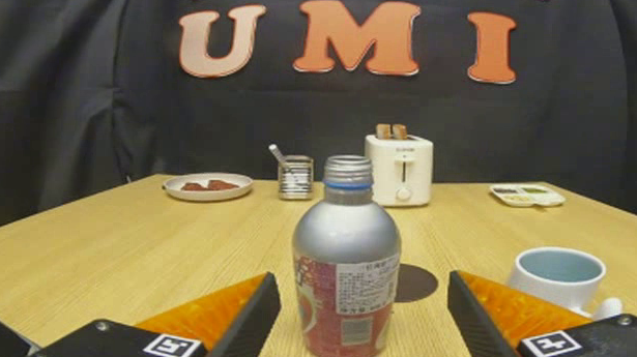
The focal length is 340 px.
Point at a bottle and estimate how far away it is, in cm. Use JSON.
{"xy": [346, 262], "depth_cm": 17.8}
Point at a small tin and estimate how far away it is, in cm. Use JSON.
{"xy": [295, 177], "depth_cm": 67.1}
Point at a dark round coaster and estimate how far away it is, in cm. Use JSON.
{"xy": [420, 283], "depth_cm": 33.9}
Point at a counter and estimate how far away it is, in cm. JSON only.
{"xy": [117, 251], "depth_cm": 35.2}
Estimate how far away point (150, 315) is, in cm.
23.0
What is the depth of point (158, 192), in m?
0.69
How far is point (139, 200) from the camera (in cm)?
61.7
